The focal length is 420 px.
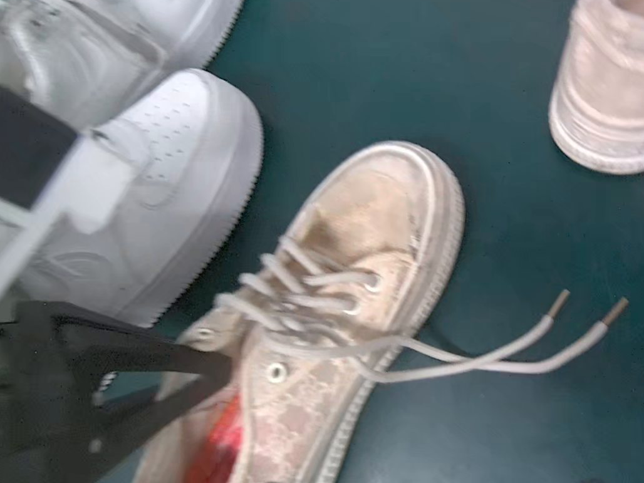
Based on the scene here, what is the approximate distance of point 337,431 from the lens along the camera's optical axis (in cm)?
22.2

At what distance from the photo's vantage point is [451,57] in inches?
12.33

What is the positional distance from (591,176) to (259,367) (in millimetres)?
226

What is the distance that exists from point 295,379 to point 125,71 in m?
0.259

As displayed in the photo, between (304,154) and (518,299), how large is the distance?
19.2cm

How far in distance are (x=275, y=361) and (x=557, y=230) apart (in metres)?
0.183

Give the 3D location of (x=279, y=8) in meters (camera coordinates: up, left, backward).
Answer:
(0.191, 0.032, -0.404)

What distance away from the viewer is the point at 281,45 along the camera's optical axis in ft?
1.277

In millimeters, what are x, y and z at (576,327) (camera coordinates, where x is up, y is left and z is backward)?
(-47, -150, -220)

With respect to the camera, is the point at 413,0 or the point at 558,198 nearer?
the point at 558,198

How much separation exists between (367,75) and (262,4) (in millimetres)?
137

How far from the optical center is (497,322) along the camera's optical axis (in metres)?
0.242

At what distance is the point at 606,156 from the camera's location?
21.7 cm

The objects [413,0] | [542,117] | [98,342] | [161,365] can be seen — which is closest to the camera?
[98,342]

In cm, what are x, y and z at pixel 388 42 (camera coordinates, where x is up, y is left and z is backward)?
(14.7, -5.6, -34.3)

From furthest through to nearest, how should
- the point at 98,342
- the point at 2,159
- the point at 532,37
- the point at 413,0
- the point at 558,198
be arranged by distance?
the point at 413,0
the point at 532,37
the point at 558,198
the point at 98,342
the point at 2,159

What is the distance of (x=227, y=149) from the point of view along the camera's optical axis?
1.084 feet

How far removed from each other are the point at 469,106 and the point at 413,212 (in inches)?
4.15

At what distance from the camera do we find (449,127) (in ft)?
0.972

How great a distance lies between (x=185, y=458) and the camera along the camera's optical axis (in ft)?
0.772

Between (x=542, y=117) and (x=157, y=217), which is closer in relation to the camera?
(x=542, y=117)

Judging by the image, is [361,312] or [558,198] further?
[558,198]

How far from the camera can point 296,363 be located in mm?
222
